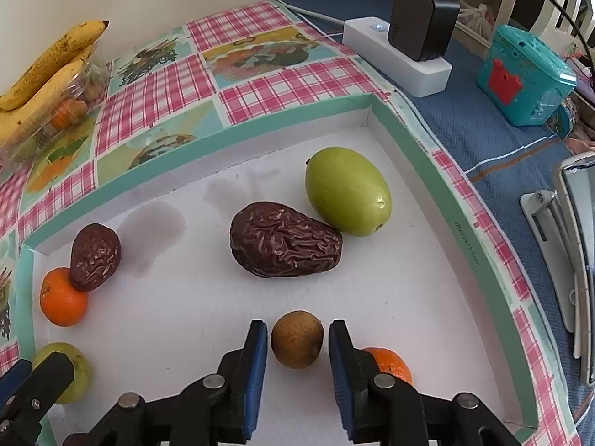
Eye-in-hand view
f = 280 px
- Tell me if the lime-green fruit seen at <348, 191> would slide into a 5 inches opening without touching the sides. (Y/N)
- Y
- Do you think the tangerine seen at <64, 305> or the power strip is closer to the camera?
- The tangerine, by the look of it.
